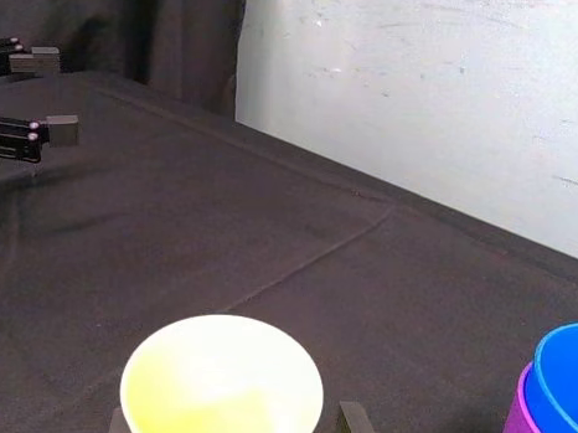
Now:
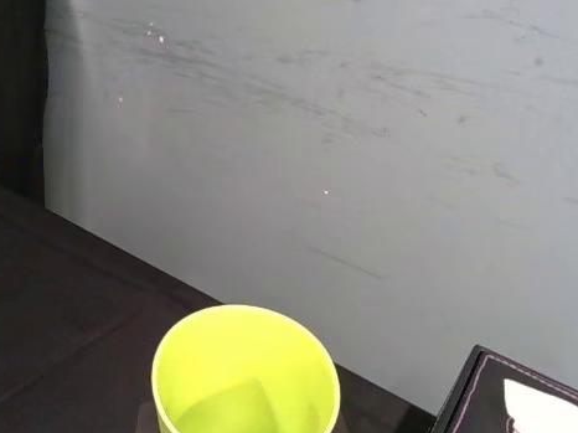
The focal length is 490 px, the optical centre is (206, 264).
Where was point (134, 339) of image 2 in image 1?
[383, 250]
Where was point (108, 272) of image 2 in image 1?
[335, 184]
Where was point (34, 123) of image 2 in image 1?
[228, 52]
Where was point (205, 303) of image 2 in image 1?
[460, 219]
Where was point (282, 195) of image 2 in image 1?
[527, 114]
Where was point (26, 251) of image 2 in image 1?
[242, 163]
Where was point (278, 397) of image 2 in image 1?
moved
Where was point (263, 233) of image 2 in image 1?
[493, 164]
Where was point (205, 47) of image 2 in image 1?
out of view
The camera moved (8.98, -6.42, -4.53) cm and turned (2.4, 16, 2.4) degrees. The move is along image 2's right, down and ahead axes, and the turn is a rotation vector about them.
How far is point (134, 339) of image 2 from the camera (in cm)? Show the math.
Same point in image 1: (383, 250)
Lens distortion: small
With the camera's turn undone = (383, 250) rotated by (-2.4, -16, -2.4) degrees = (239, 267)
Disparity in x = 239 − 134 = 105 px
Pixels from centre = 239 − 206 = 33 px
Depth = (focal length × move right − pixels from centre × move ahead) ÷ disparity = (490 × 8.98 − 33 × (-4.53)) ÷ 105 = (4400.2 − (-149.49)) ÷ 105 = 4549.69 ÷ 105 = 43.3 cm
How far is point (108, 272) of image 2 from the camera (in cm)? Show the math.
Same point in image 1: (335, 184)
Lens distortion: small
With the camera's turn undone = (335, 184) rotated by (-2.4, -16, -2.4) degrees = (192, 205)
Disparity in x = 192 − 108 = 84 px
Pixels from centre = 192 − 206 = -14 px
Depth = (focal length × move right − pixels from centre × move ahead) ÷ disparity = (490 × 8.98 − (-14) × (-4.53)) ÷ 84 = (4400.2 − 63.42) ÷ 84 = 4336.78 ÷ 84 = 51.6 cm
